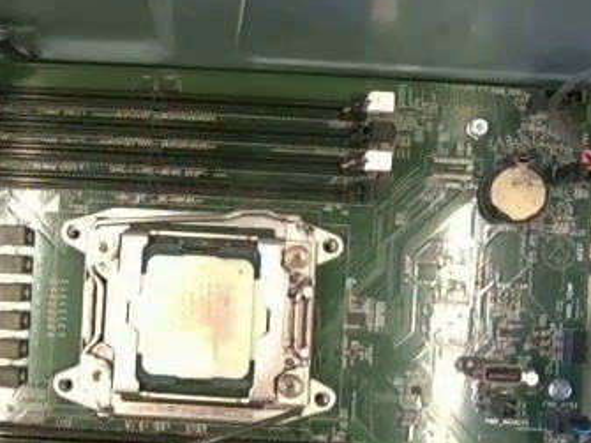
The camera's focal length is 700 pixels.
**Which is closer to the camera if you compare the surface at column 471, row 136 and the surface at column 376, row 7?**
The surface at column 376, row 7

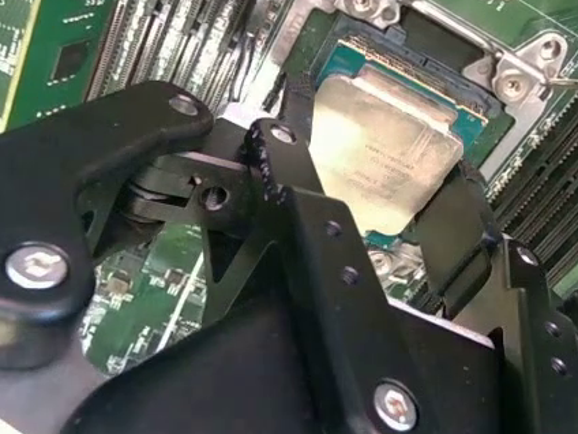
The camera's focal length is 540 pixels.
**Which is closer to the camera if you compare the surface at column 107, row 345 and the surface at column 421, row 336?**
The surface at column 421, row 336

